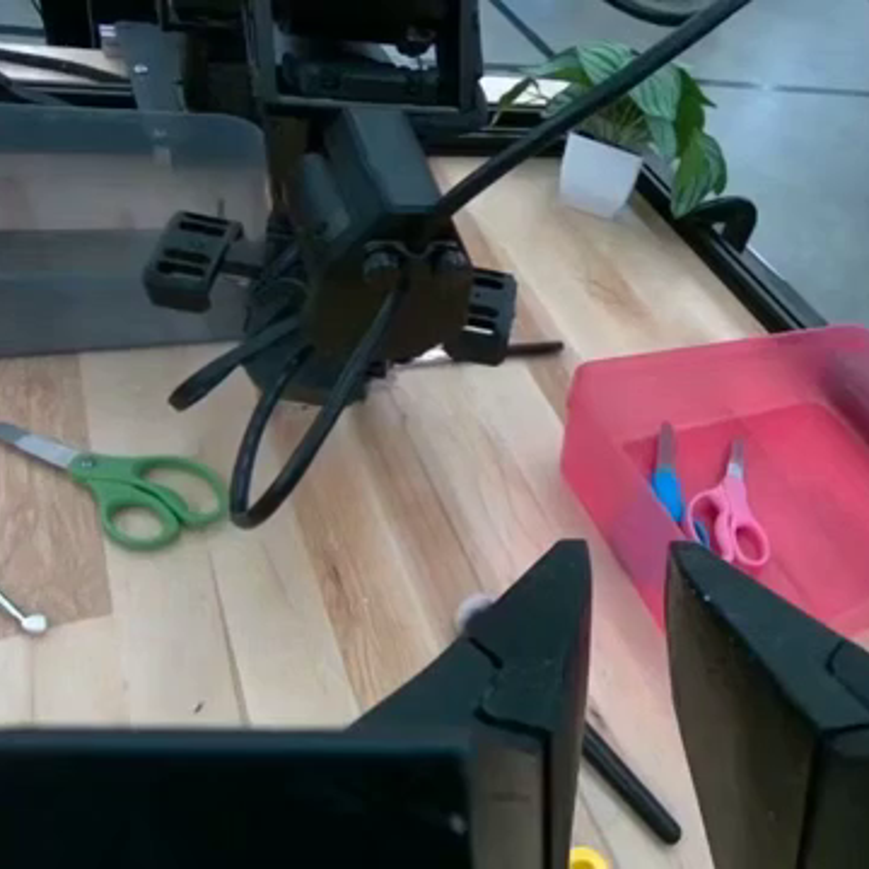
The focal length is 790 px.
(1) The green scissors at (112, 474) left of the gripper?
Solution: yes
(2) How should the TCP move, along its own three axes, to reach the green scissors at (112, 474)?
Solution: 232 mm to the left; 98 mm down; 262 mm forward
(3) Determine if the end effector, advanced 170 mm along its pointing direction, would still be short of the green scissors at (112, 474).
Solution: yes
